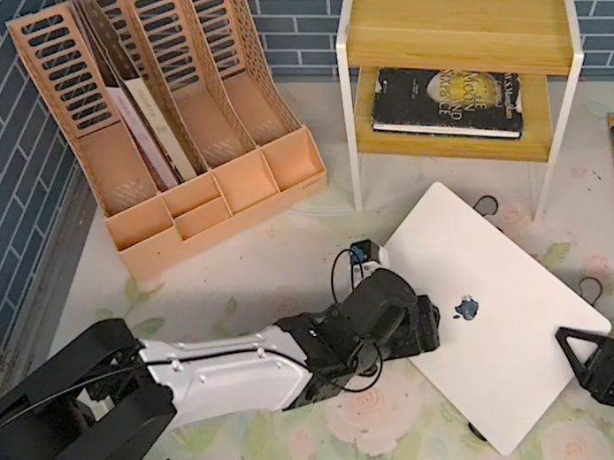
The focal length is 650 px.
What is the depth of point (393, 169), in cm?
109.9
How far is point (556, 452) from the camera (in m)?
0.820
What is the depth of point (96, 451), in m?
0.433
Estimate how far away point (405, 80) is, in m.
0.985
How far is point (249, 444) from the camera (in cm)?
82.5
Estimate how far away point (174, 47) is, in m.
1.101
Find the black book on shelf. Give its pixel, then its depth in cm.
(406, 101), 96.1 cm
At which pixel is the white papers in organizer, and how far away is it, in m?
(166, 159), 0.930 m
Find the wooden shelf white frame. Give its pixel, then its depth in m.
(521, 20), 0.842 m
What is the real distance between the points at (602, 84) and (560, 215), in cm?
34.1
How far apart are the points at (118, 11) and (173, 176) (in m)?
0.274
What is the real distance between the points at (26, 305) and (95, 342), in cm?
63.3
